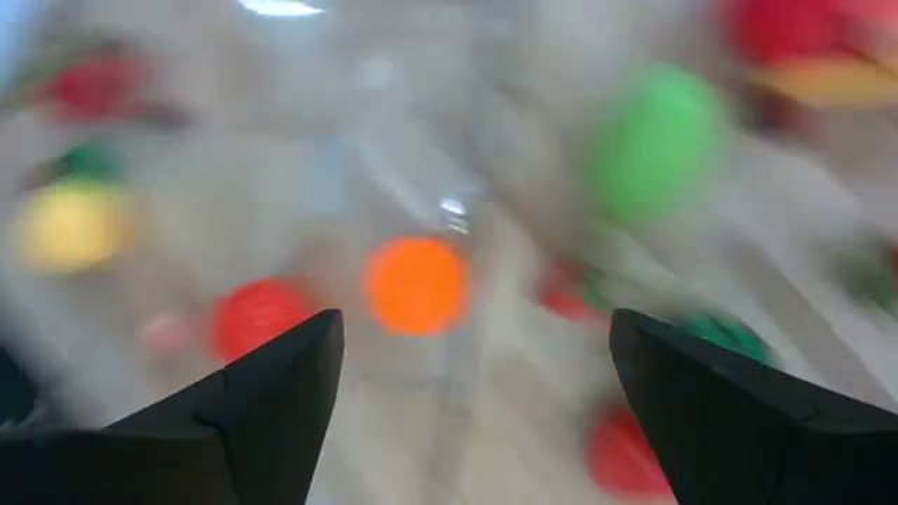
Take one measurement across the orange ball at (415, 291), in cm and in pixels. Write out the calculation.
Physical size ≈ 5.0 cm
Endpoints: (415, 237), (415, 335)
Apparent size = 335 − 237 = 98 px
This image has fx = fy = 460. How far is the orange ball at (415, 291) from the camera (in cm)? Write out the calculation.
Distance from the camera = focal length × physical size / apparent size = 460 × 5.0 / 98 = 23.5 cm
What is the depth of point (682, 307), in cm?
24.4
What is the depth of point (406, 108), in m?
0.254
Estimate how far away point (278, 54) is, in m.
0.261
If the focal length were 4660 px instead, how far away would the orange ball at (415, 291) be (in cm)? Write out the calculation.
Distance from the camera = focal length × physical size / apparent size = 4660 × 5.0 / 98 = 237.8 cm
